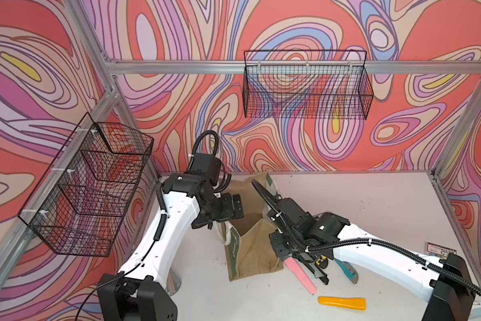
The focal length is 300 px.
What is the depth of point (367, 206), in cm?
112.4
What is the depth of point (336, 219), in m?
0.580
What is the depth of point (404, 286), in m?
0.501
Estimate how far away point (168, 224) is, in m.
0.512
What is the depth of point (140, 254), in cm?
47.5
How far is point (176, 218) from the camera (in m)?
0.519
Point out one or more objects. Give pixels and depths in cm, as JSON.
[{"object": "pink utility knife", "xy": [293, 264], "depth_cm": 95.9}, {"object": "orange utility knife", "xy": [347, 303], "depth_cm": 87.4}]
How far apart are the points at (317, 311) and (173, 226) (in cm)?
54.6
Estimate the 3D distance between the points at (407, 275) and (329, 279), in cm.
46.9
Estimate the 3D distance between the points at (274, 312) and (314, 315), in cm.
12.0
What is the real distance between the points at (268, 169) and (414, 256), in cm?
84.9
